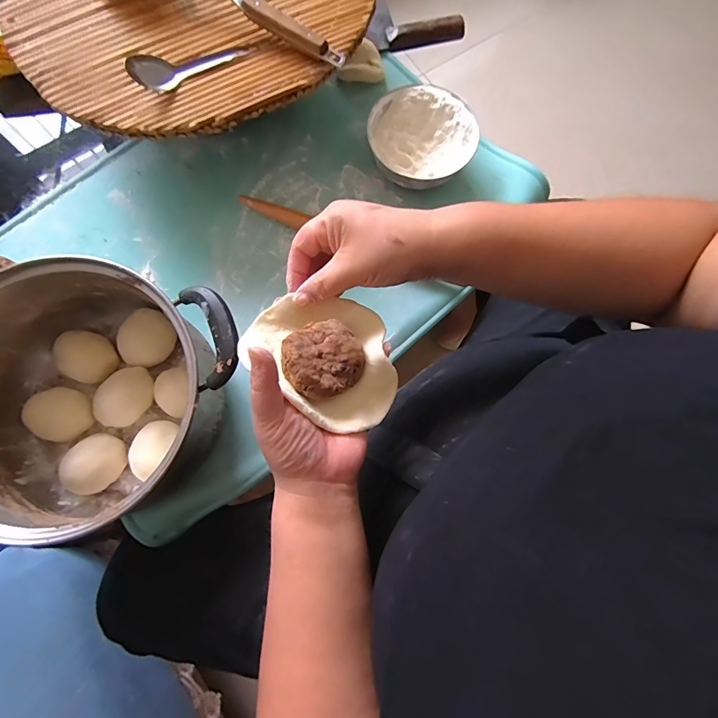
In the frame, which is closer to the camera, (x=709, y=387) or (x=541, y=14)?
(x=709, y=387)

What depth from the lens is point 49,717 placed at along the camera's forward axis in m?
0.458

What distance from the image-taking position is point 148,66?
0.420 meters

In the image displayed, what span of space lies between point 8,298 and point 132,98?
25.4 centimetres

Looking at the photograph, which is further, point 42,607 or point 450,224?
point 42,607

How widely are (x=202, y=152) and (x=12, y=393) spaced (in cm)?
40.5

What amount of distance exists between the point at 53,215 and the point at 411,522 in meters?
0.624

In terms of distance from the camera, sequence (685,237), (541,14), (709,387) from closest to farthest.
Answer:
(709,387) < (685,237) < (541,14)

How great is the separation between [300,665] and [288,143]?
0.614m

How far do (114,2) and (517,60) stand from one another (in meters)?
1.508

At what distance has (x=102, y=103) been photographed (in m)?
0.432

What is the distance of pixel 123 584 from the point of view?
417 mm

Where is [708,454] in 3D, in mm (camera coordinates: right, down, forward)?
(143, 39, 164)

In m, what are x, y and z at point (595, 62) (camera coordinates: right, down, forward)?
(0.863, -1.085, 1.479)

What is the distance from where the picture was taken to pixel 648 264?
281mm

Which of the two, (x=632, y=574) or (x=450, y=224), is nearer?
(x=632, y=574)

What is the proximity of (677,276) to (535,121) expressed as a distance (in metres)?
1.663

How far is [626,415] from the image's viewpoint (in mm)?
187

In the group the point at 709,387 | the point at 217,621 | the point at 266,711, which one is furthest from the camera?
the point at 217,621

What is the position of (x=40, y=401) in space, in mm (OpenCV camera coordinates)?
(-370, 50, 445)

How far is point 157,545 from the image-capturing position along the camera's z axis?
439 mm

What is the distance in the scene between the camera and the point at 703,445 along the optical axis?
16.7 centimetres

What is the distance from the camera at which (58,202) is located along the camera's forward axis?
0.541m
